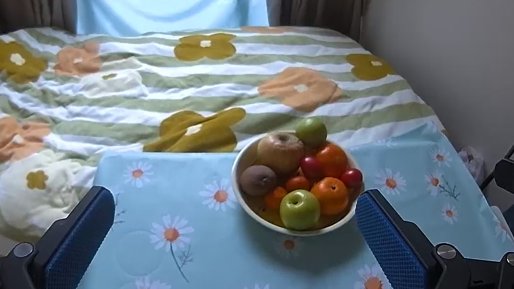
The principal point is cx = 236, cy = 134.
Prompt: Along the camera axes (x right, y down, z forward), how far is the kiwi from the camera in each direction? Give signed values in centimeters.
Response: (2.9, 9.8, 37.8)

